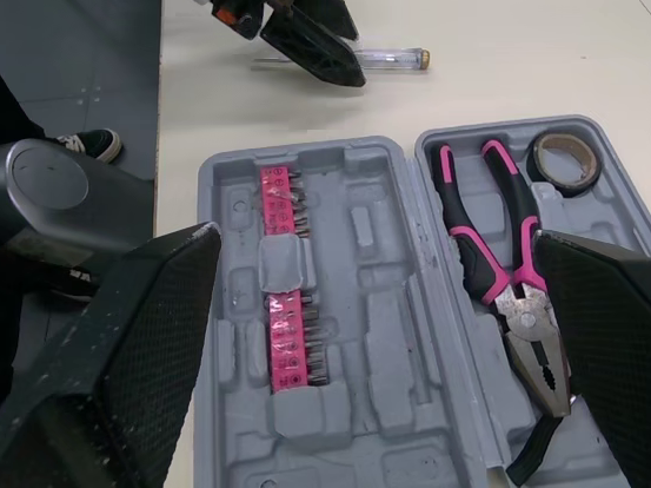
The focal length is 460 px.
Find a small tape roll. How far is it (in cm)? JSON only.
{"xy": [565, 143], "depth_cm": 28.5}
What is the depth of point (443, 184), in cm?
26.1
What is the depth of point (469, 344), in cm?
21.7
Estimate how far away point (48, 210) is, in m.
0.342
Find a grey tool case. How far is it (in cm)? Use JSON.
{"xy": [424, 406], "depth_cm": 20.7}
